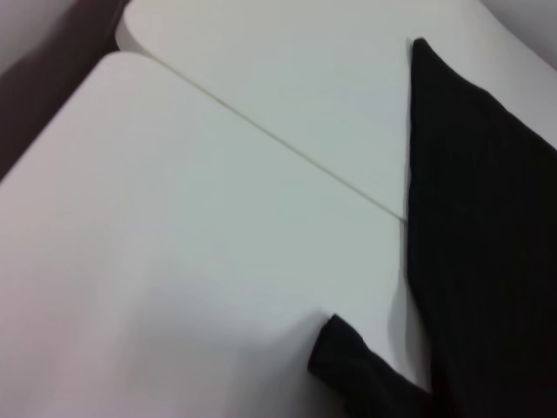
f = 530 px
Give an estimate of the distance between point (515, 301) and point (280, 76). Use mm.
=> 250
Distance of point (399, 259) from the lens? Use mm.
=> 364
Is point (157, 58) in front of point (515, 301), as seen from the camera?
=> yep
is the camera less than 300 millimeters away from point (280, 76)
=> nope
